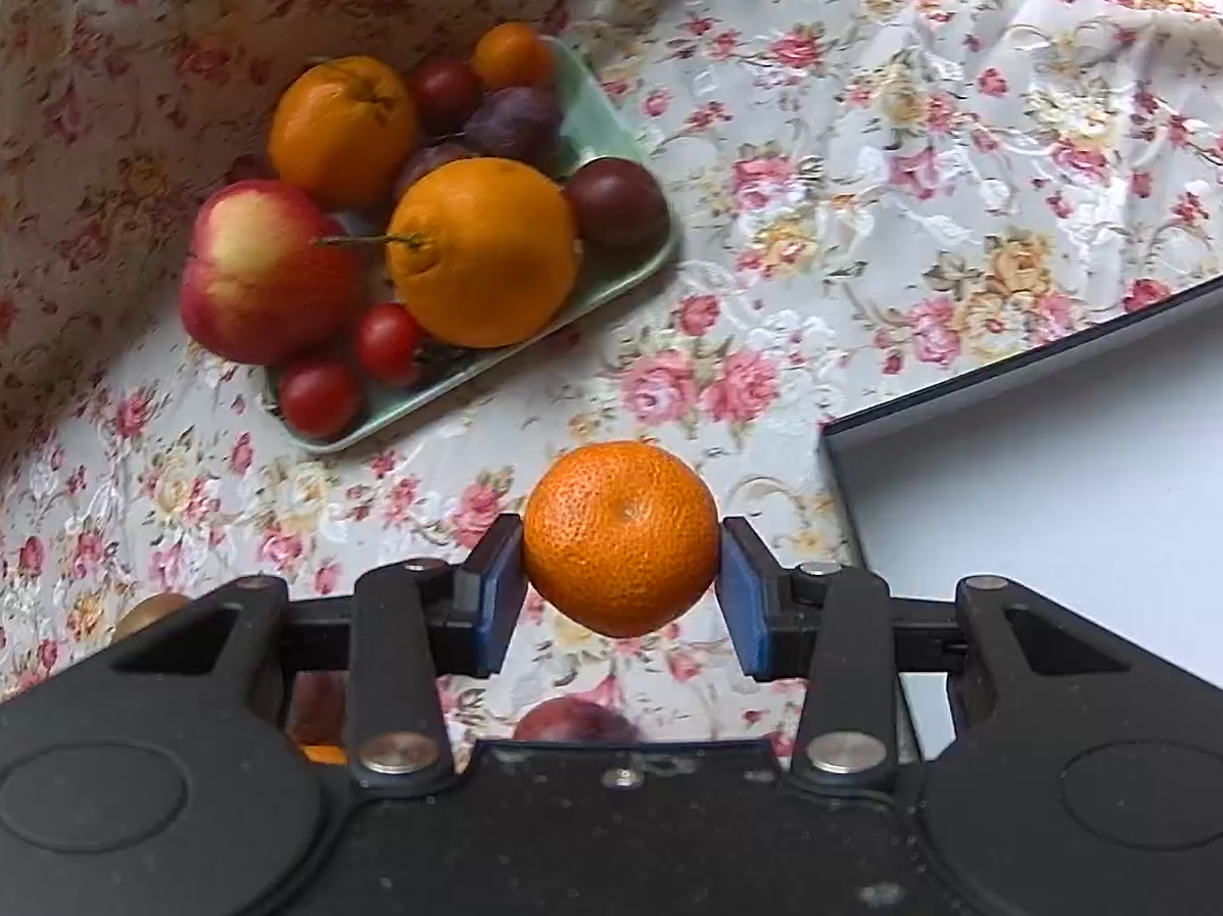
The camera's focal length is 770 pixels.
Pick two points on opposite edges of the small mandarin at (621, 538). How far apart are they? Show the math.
Physical span ≈ 3.5 cm
Edges: (621, 441), (621, 638)
Span in the image = 638 - 441 = 197 px
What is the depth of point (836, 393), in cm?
26.3
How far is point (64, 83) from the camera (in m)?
0.25
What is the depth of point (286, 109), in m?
0.28
